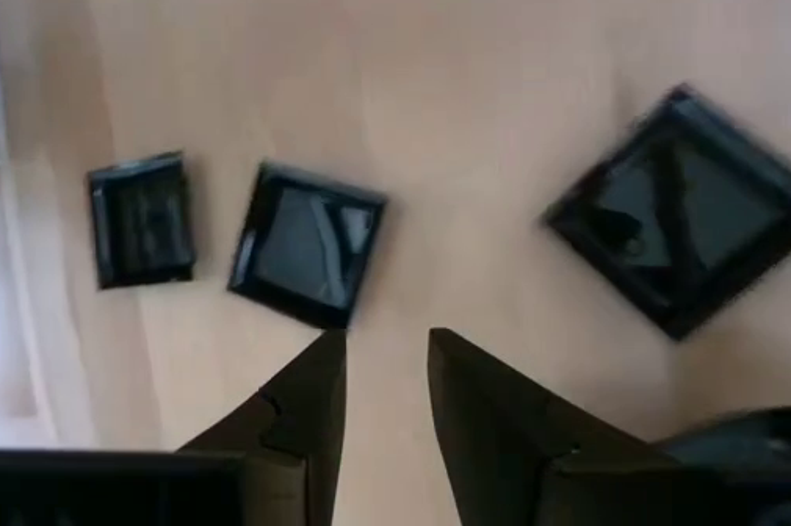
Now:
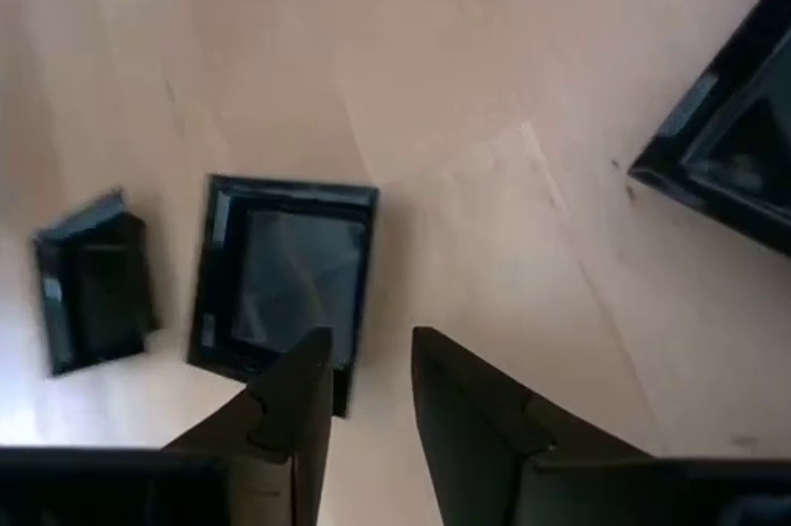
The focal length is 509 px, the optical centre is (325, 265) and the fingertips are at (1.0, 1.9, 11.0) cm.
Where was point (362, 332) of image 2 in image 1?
[362, 285]
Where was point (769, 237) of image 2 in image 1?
[613, 277]
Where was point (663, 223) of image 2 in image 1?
[556, 254]
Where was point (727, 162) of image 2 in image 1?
[598, 227]
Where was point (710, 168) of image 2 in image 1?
[588, 228]
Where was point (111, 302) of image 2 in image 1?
[159, 236]
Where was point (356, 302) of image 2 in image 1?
[363, 267]
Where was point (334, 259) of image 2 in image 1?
[350, 231]
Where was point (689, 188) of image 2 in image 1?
[575, 237]
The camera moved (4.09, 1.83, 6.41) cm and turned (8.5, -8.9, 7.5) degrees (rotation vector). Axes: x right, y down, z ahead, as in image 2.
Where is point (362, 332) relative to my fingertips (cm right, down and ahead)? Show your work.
Match in image 1: (362, 285)
Lens distortion: small
With the camera's turn undone = (362, 285) rotated by (-8.5, 8.9, -7.5) degrees = (452, 352)
Disparity in x = 452 − 362 = 90 px
Pixels from centre = 452 − 325 = 127 px
Depth = (focal length × move right − pixels from centre × move ahead) / disparity = (509 × 4.09 − 127 × 6.41) / 90 = (2081.81 − 814.07) / 90 = 1267.74 / 90 = 14.1 cm
Right of the camera = (x − centre x) × depth / focal length = (362 − 325) × 14.1 / 509 = 1.0 cm
Down from the camera = (y − centre y) × depth / focal length = (332 − 265) × 14.1 / 509 = 1.9 cm
From the fingertips = (right, down, depth) − fingertips = (1.0, 1.9, 14.1) − (1.0, 1.9, 11.0) = (0.0, 0.0, 3.1) cm
If I closed now, would that point be between the fingertips? no
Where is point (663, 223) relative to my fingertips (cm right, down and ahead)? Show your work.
Match in image 1: (556, 254)
Lens distortion: small
With the camera's turn undone = (556, 254) rotated by (-8.5, 8.9, -7.5) degrees = (662, 294)
Disparity in y = 294 − 223 = 71 px
Pixels from centre = 294 − 265 = 29 px
Depth = (focal length × move down − pixels from centre × move ahead) / disparity = (509 × 1.83 − 29 × 6.41) / 71 = (931.47 − 185.89) / 71 = 745.58 / 71 = 10.5 cm
Right of the camera = (x − centre x) × depth / focal length = (663 − 325) × 10.5 / 509 = 7.0 cm
Down from the camera = (y − centre y) × depth / focal length = (223 − 265) × 10.5 / 509 = -0.9 cm
From the fingertips = (right, down, depth) − fingertips = (7.0, -0.9, 10.5) − (1.0, 1.9, 11.0) = (6.0, -2.8, -0.5) cm
If I closed now, would that point be between the fingertips? no
